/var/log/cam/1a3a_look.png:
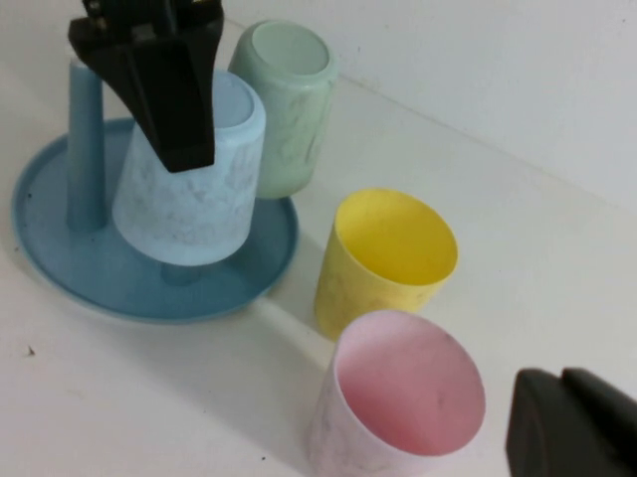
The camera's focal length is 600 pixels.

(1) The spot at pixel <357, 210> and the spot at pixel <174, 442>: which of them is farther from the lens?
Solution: The spot at pixel <357, 210>, it's more distant.
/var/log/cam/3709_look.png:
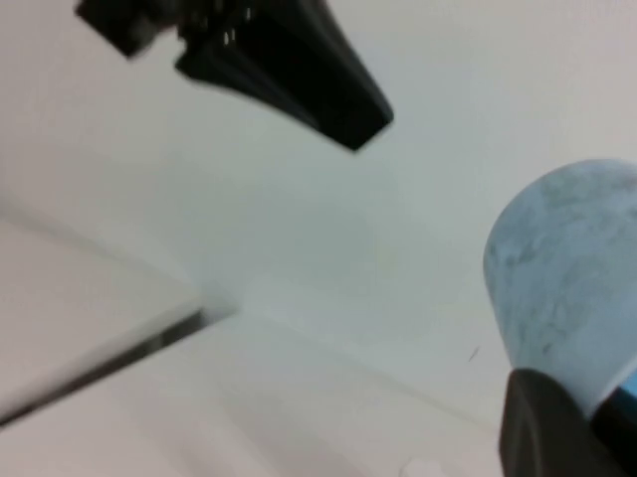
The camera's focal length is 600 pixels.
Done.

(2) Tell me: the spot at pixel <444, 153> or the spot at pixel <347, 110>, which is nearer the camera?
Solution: I'd say the spot at pixel <347, 110>.
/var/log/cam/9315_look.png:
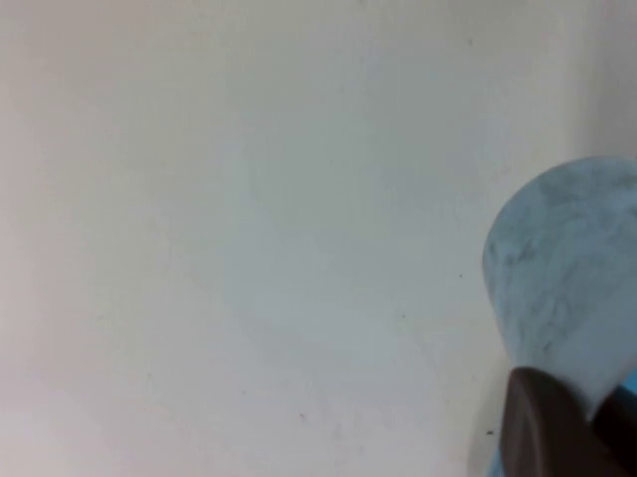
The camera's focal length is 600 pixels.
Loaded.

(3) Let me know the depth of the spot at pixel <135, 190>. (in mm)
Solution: I'd estimate 250 mm.
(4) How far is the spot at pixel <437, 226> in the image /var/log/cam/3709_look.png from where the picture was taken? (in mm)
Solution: Roughly 638 mm.
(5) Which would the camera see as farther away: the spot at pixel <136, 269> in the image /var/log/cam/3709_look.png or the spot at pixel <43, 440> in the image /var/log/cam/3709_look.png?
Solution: I think the spot at pixel <136, 269> in the image /var/log/cam/3709_look.png.
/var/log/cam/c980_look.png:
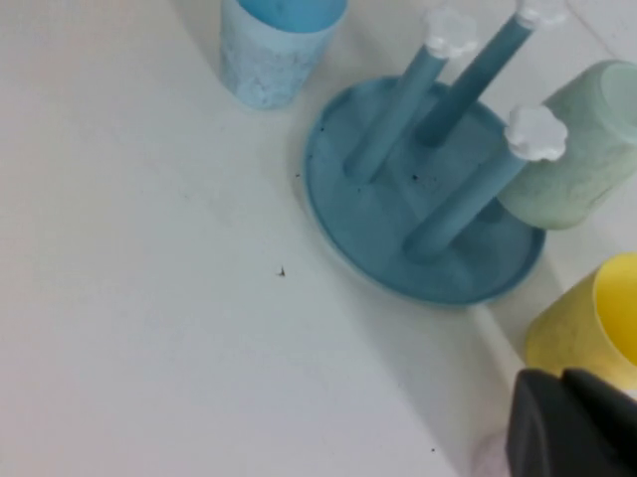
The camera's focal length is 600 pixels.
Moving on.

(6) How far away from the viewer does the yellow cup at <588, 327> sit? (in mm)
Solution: Around 321 mm.
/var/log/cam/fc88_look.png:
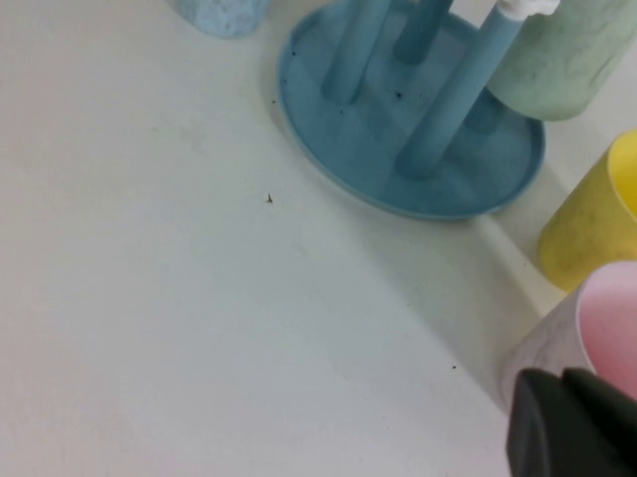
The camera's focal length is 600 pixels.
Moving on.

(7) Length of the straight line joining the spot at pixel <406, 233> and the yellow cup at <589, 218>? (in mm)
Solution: They're about 95 mm apart.
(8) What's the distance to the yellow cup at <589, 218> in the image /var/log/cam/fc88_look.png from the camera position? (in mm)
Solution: It's about 308 mm away.
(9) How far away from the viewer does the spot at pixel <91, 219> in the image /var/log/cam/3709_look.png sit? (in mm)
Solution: That's 1048 mm.
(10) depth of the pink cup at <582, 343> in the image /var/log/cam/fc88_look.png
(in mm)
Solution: About 242 mm.
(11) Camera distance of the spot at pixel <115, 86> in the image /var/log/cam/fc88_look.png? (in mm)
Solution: Maybe 347 mm.
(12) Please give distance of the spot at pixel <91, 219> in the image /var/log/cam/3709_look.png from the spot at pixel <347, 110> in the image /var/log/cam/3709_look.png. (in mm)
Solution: Straight line: 918 mm.
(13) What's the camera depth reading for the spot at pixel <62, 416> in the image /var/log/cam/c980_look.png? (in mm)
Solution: Somewhere near 300 mm.
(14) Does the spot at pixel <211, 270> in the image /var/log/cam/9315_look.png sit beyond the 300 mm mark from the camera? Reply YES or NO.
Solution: NO
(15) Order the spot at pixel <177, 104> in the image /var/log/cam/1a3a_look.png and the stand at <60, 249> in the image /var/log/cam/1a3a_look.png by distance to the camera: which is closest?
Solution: Should be the spot at pixel <177, 104> in the image /var/log/cam/1a3a_look.png.
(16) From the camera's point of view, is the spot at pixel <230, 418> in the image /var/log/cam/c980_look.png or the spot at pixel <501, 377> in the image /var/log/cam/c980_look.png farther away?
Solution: The farther one is the spot at pixel <501, 377> in the image /var/log/cam/c980_look.png.
